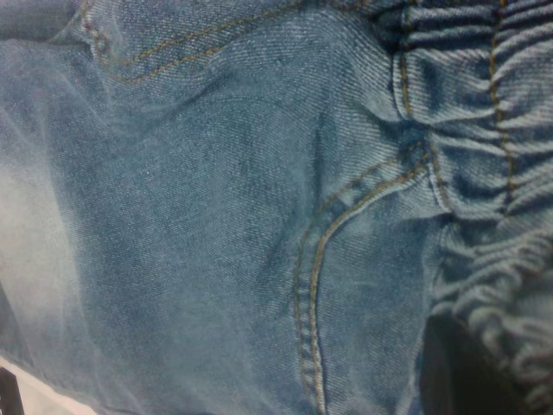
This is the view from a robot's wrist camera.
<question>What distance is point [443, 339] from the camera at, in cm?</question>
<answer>11.3 centimetres</answer>
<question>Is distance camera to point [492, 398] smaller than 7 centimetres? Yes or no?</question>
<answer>No</answer>
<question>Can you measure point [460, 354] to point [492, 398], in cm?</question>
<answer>1.5 centimetres</answer>
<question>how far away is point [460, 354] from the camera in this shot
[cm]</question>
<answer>10.4 centimetres</answer>
